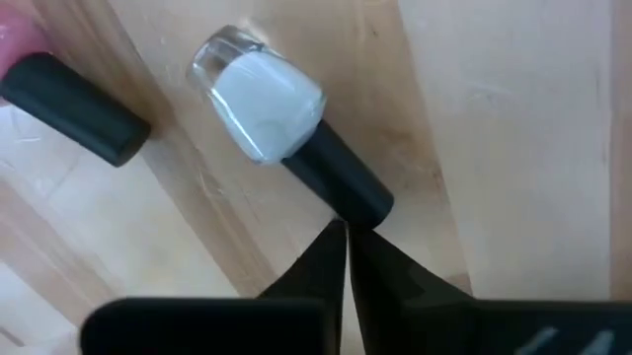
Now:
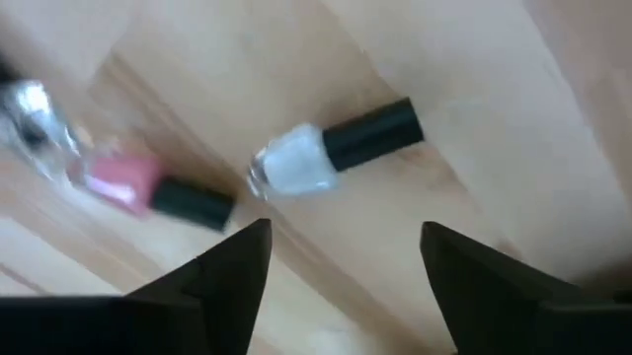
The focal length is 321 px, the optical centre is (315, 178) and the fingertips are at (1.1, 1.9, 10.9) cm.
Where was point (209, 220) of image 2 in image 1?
[98, 143]
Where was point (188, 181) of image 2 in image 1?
[83, 78]
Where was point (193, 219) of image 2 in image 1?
[69, 133]
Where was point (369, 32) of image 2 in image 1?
out of view
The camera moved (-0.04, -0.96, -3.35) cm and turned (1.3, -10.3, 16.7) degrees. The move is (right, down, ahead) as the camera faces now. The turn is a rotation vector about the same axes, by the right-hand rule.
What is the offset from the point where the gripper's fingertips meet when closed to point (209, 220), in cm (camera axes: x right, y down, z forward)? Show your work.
Same point in image 1: (98, 143)
Lens distortion: small
Without the rotation = (98, 143) rotated by (-1.3, 10.3, -16.7) degrees = (173, 203)
Parallax in x = 173 − 209 = -36 px
Pixels from centre = 173 − 315 = -142 px
Depth = (focal length × move right − pixels from centre × move ahead) ÷ parallax = (321 × (-0.04) − (-142) × (-3.35)) ÷ (-36) = (-12.84 − 475.7) ÷ (-36) = -488.54 ÷ (-36) = 13.6 cm
Right of the camera = (x − centre x) × depth ÷ focal length = (209 − 315) × 13.6 ÷ 321 = -4.5 cm
Down from the camera = (y − centre y) × depth ÷ focal length = (220 − 178) × 13.6 ÷ 321 = 1.8 cm
Offset = (right, down, depth) − fingertips = (-4.5, 1.8, 13.6) − (1.1, 1.9, 10.9) = (-5.6, -0.1, 2.7) cm
Between the fingers? no
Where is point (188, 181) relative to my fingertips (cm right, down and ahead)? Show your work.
Same point in image 1: (83, 78)
Lens distortion: small
Without the rotation = (83, 78) rotated by (-1.3, 10.3, -16.7) degrees = (147, 151)
Parallax in x = 147 − 188 = -41 px
Pixels from centre = 147 − 315 = -168 px
Depth = (focal length × move right − pixels from centre × move ahead) ÷ parallax = (321 × (-0.04) − (-168) × (-3.35)) ÷ (-41) = (-12.84 − 562.8) ÷ (-41) = -575.64 ÷ (-41) = 14.0 cm
Right of the camera = (x − centre x) × depth ÷ focal length = (188 − 315) × 14.0 ÷ 321 = -5.5 cm
Down from the camera = (y − centre y) × depth ÷ focal length = (181 − 178) × 14.0 ÷ 321 = 0.1 cm
Offset = (right, down, depth) − fingertips = (-5.5, 0.1, 14.0) − (1.1, 1.9, 10.9) = (-6.6, -1.8, 3.1) cm
Between the fingers? no
